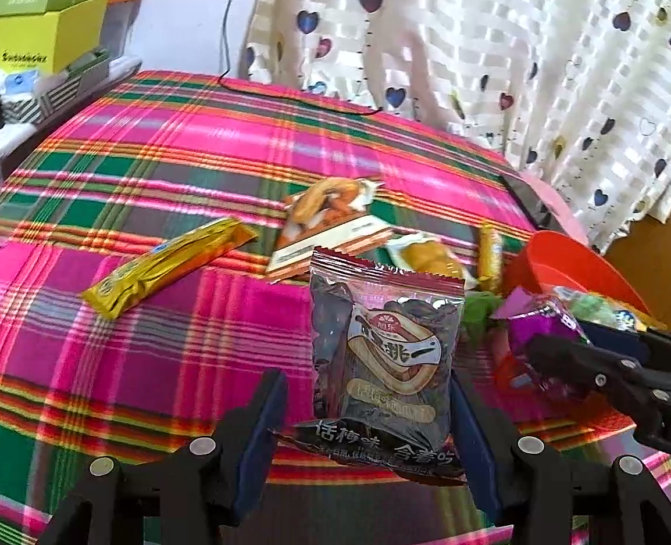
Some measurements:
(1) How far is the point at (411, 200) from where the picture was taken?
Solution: 394 mm
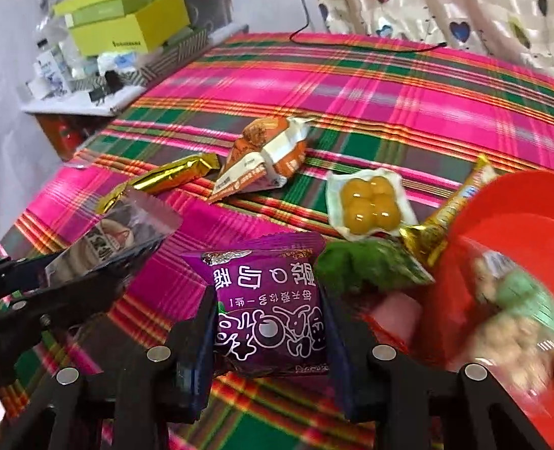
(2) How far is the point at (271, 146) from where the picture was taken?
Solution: 244 mm
